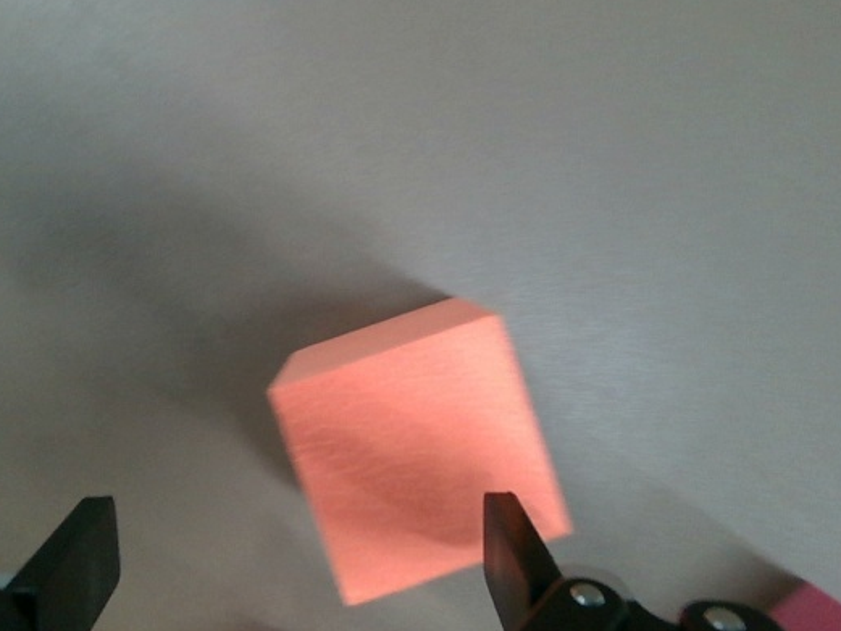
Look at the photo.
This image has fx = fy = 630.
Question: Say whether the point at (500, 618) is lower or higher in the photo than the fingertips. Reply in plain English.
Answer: The point at (500, 618) is lower in the photo.

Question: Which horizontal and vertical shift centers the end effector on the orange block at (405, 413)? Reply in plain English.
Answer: In the wrist camera view, aligning the jaws with the orange block at (405, 413) takes a move of 2.6 centimeters to the right and 2.9 centimeters up.

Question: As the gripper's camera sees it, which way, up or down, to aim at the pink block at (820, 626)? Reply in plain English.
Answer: Per the wrist feed, pointing the jaws at the pink block at (820, 626) needs a move down.

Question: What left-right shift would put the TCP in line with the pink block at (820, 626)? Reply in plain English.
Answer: With respect to the gripper tips, the lateral displacement of the pink block at (820, 626) is 16.8 centimeters to the right.

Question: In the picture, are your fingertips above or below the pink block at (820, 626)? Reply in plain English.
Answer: In the picture, the fingertips are above the pink block at (820, 626).

